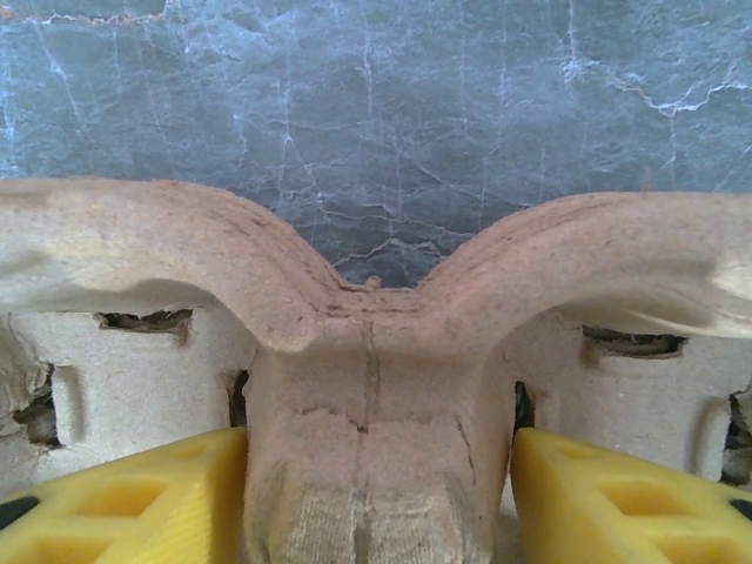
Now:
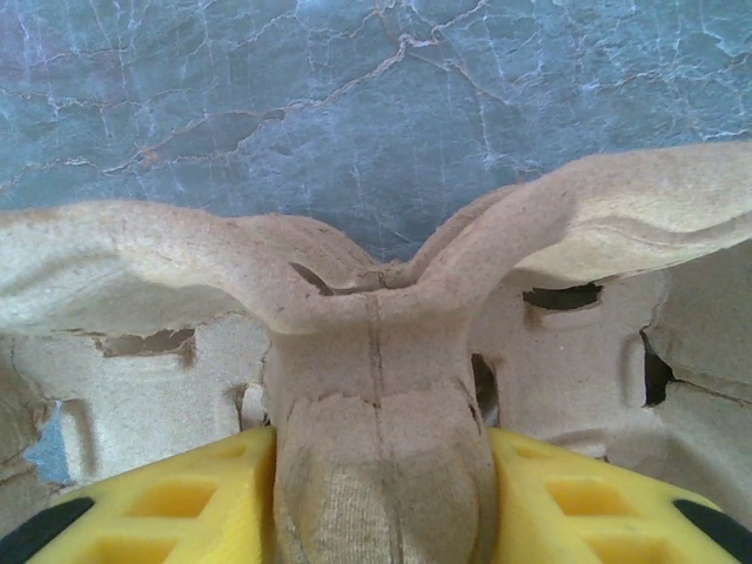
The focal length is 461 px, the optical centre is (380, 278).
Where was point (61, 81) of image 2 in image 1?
out of view
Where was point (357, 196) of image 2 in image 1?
[366, 107]
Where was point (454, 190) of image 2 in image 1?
[516, 110]
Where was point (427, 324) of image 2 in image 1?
moved
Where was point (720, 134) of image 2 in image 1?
out of view
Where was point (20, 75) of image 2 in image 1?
out of view
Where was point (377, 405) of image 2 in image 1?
moved
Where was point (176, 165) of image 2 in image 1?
[50, 28]
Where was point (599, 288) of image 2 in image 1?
moved
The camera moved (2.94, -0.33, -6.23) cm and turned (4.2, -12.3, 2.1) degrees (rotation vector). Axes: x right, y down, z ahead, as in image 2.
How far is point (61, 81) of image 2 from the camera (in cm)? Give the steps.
Same point in image 1: out of view, so can't triangulate
Estimated depth ~ 21.4 cm
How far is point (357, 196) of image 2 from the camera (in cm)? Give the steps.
Same point in image 1: (366, 107)
Lens distortion: small
Corrected for the turn = (366, 107) rotated by (-4.2, 12.3, -2.1) degrees = (459, 141)
Parallax in x = 459 - 357 = 102 px
Pixels from centre = 459 - 380 = 79 px
Depth = (focal length * move right - pixels from centre * move ahead) / parallax = (461 * 2.94 - 79 * (-6.23)) / 102 = (1355.34 - (-492.17)) / 102 = 1847.51 / 102 = 18.1 cm
